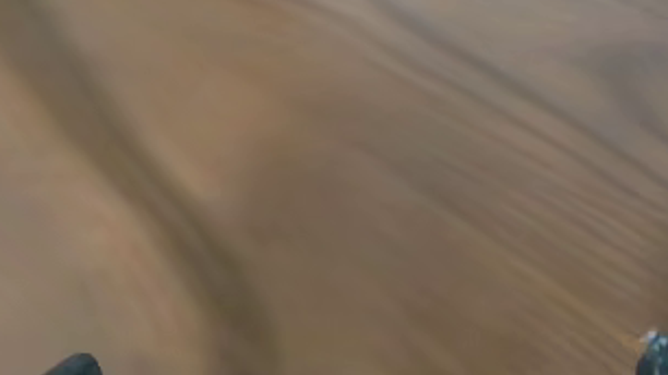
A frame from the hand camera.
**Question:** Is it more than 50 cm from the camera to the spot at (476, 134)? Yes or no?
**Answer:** no

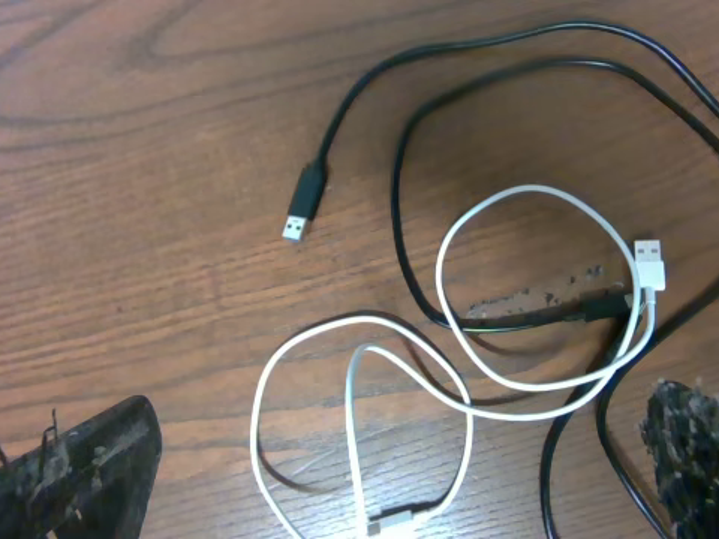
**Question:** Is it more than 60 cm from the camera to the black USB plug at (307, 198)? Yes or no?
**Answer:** no

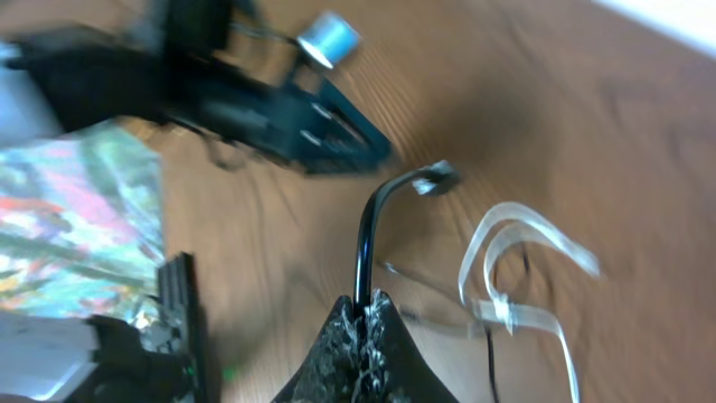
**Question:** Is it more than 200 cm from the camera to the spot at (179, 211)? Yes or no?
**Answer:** no

